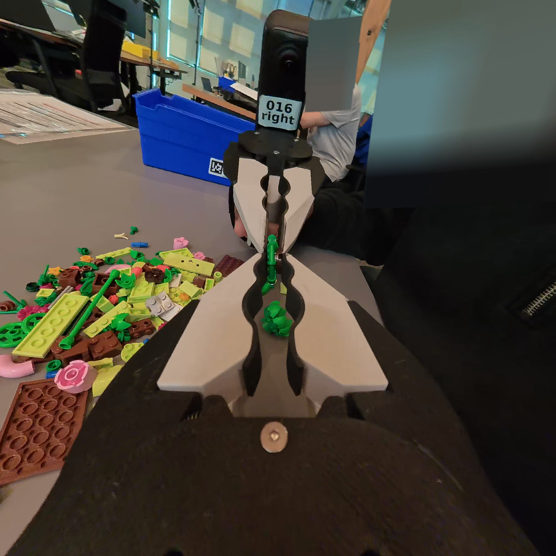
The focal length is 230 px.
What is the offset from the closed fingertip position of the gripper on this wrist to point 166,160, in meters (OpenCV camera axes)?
(-0.204, -0.201, 0.275)

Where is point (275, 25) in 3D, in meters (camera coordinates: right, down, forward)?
(-0.002, -0.182, 0.168)

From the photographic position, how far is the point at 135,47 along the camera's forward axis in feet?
9.64

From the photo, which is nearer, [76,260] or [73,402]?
[73,402]

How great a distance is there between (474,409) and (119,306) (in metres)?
0.29

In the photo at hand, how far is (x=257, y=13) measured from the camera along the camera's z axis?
481.8 cm

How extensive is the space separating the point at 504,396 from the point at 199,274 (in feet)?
0.90

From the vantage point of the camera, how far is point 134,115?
3.09 m

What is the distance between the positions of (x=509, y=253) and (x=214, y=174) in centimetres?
45.4

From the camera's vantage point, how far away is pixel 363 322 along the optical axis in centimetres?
8.5

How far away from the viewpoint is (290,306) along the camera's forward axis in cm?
11.0

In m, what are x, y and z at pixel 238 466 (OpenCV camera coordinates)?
(-0.008, 0.037, 0.046)

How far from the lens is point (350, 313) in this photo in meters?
0.09

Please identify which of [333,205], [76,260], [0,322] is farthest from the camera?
[333,205]

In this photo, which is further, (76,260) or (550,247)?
(76,260)

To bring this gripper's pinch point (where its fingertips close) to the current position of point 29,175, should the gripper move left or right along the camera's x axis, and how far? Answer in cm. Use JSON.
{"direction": "left", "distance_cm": 30.9}

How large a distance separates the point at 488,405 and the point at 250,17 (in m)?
7.27

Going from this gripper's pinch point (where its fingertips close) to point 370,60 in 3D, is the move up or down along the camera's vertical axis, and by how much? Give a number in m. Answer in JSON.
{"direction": "up", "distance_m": 4.547}

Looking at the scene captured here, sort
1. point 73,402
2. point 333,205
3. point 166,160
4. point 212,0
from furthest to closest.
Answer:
1. point 212,0
2. point 166,160
3. point 333,205
4. point 73,402

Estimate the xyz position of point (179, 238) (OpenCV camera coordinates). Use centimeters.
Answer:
(-12.4, -5.0, 29.2)

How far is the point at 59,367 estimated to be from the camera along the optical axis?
0.14 m

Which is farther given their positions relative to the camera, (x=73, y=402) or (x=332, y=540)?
(x=73, y=402)

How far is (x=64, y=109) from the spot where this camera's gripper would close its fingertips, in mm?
690

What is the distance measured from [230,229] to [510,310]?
32.2cm

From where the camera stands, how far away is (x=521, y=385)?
0.17 m

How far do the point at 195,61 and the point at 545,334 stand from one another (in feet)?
21.41

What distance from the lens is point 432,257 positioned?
0.883ft
